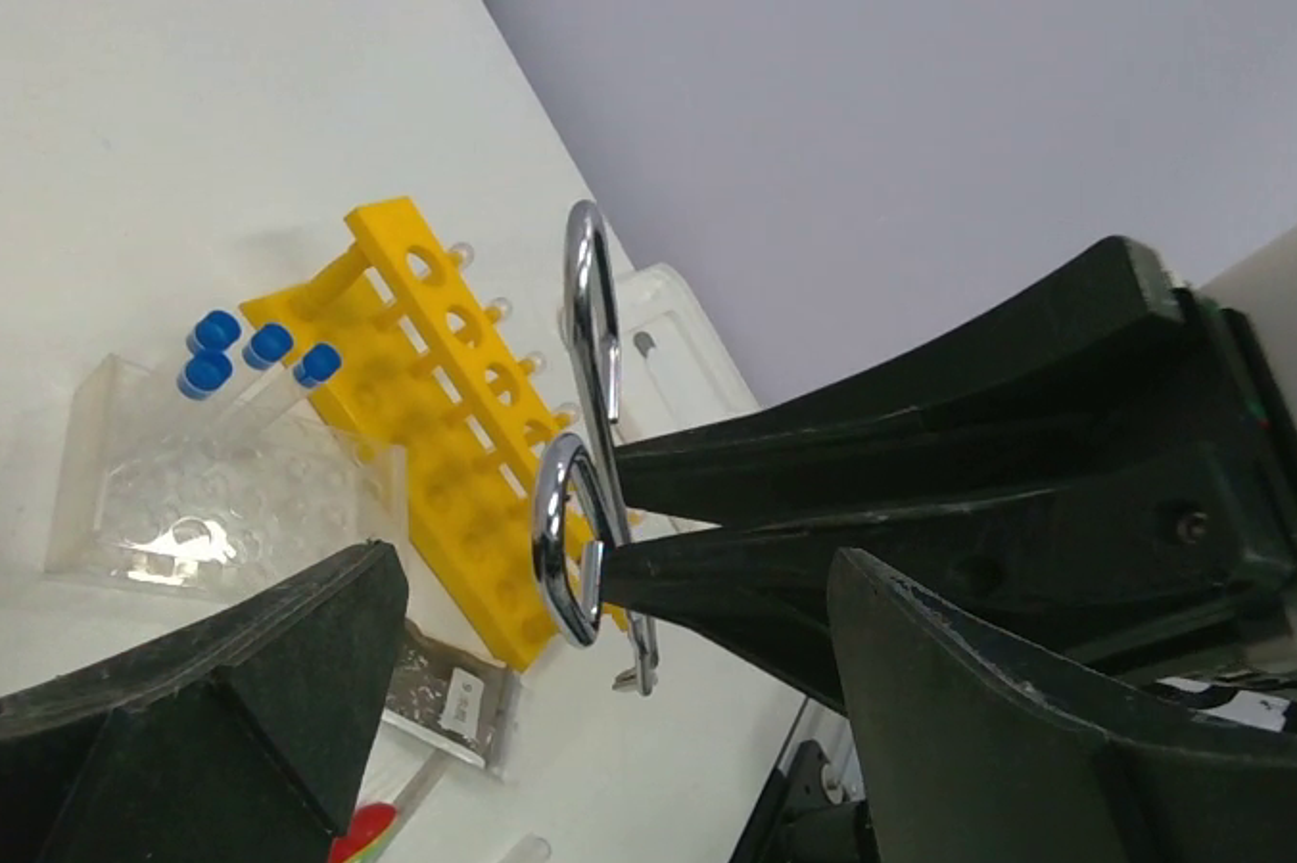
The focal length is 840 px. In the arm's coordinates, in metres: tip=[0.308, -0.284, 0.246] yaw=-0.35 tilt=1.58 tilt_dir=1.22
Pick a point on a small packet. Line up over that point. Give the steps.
Small packet: at (449, 699)
Where the gripper would land: (82, 819)
Gap right in the picture ≈ 0.131 m
Gap up in the picture ≈ 0.084 m
Picture right, in the arm's axes = (cos(yaw), sin(yaw)) = (cos(-0.35), sin(-0.35)) = (0.939, -0.343)
Picture up, in the arm's axes = (-sin(yaw), cos(yaw)) = (0.343, 0.939)
Move = gap right × picture right + gap up × picture up = 0.131 × (0.939, -0.343) + 0.084 × (0.343, 0.939) = (0.152, 0.034) m
Goal = tip + move = (0.308, -0.284) + (0.152, 0.034) = (0.460, -0.250) m
Length of the move = √(0.152² + 0.034²) = 0.156 m
Already lined up (within 0.02 m)? 0.156 ≥ 0.02, so no
